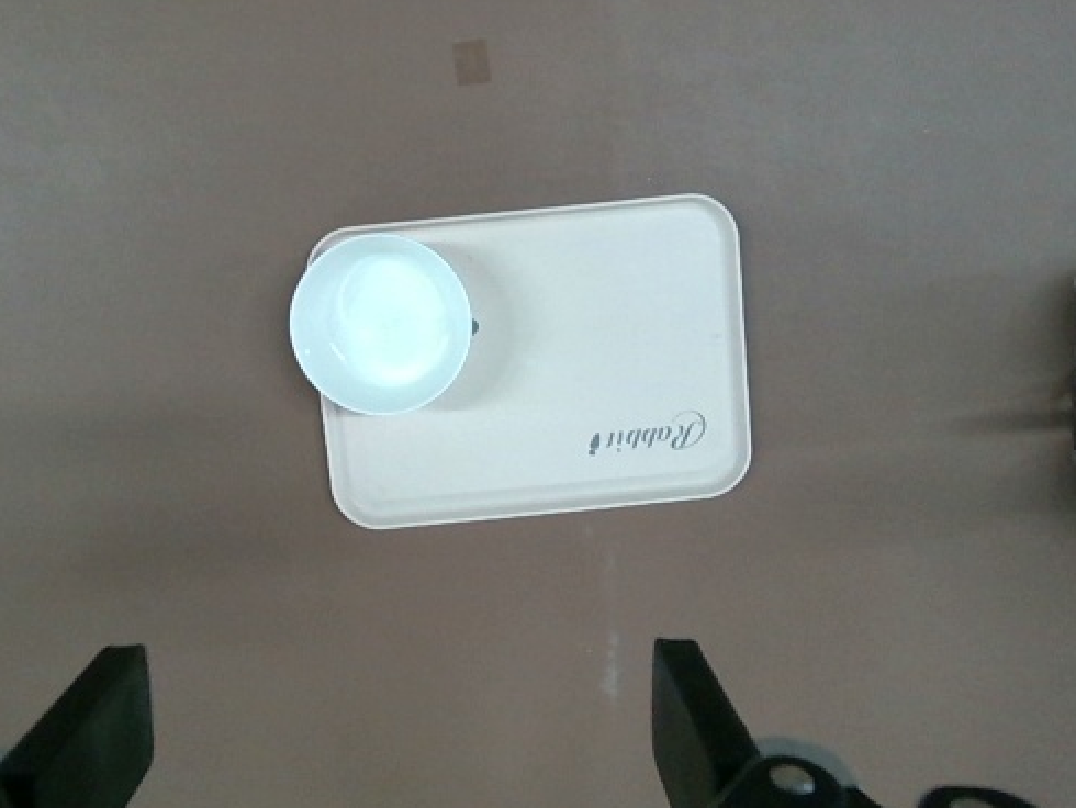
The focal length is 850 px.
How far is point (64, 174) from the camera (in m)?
0.601
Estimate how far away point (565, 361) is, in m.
0.615
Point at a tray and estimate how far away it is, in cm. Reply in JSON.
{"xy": [629, 350], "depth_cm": 61.4}
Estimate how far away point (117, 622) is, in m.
0.638
